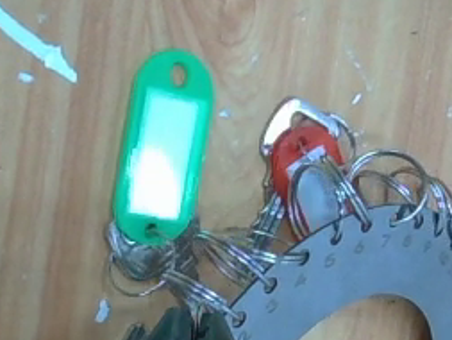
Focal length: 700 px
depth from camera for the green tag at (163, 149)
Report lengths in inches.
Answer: 6.9 inches
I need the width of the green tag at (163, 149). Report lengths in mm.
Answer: 22 millimeters
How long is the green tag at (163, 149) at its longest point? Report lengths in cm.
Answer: 4.9 centimeters
